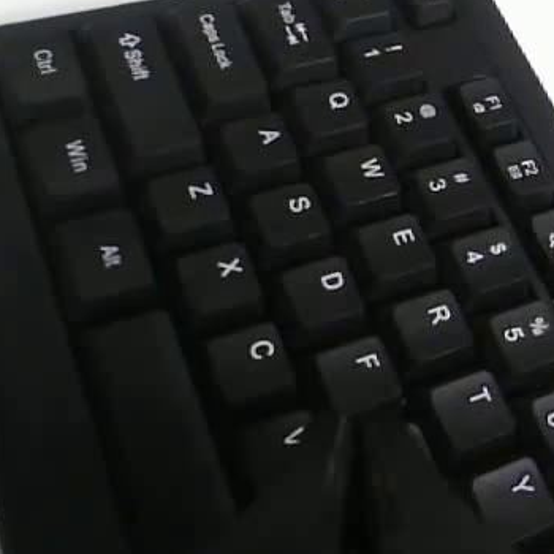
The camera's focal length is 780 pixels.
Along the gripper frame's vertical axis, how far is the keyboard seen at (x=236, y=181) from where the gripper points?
Up 0.037m.
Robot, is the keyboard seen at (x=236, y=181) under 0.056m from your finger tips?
No.
